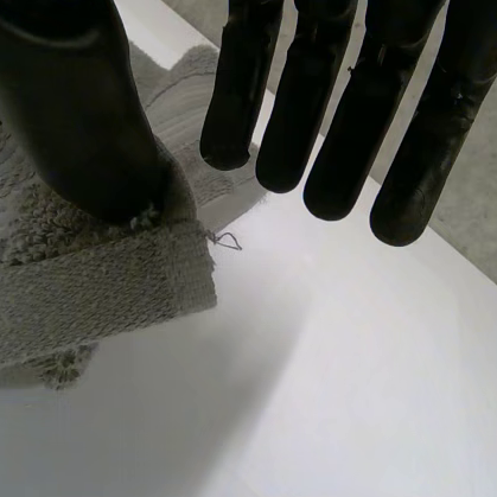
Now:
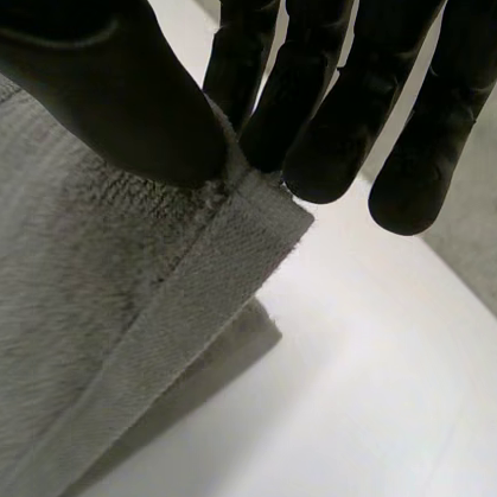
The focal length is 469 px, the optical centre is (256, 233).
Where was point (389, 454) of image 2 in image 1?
[413, 368]
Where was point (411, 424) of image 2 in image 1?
[419, 338]
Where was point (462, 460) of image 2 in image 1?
[469, 366]
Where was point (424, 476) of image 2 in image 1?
[447, 384]
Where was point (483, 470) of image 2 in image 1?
[487, 372]
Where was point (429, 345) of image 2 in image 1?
[408, 266]
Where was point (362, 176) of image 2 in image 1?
hidden
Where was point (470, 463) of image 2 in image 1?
[475, 367]
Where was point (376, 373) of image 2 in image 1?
[376, 294]
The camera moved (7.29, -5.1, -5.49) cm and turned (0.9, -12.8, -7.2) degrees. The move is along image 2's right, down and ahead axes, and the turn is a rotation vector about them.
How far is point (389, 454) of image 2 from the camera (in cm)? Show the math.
Same point in image 1: (413, 368)
Lens distortion: small
With the camera's turn undone = (413, 368) rotated by (-0.9, 12.8, 7.2) degrees = (520, 418)
Parallax in x = 520 − 389 = 131 px
Pixels from centre = 520 − 256 = 264 px
Depth = (focal length × move right − pixels from centre × move ahead) / parallax = (469 × 7.29 − 264 × (-5.49)) / 131 = (3419.01 − (-1449.36)) / 131 = 4868.37 / 131 = 37.2 cm
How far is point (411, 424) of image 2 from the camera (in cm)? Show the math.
Same point in image 1: (419, 338)
Lens distortion: small
With the camera's turn undone = (419, 338) rotated by (-0.9, 12.8, 7.2) degrees = (532, 387)
Parallax in x = 532 − 411 = 121 px
Pixels from centre = 532 − 256 = 276 px
Depth = (focal length × move right − pixels from centre × move ahead) / parallax = (469 × 7.29 − 276 × (-5.49)) / 121 = (3419.01 − (-1515.24)) / 121 = 4934.25 / 121 = 40.8 cm
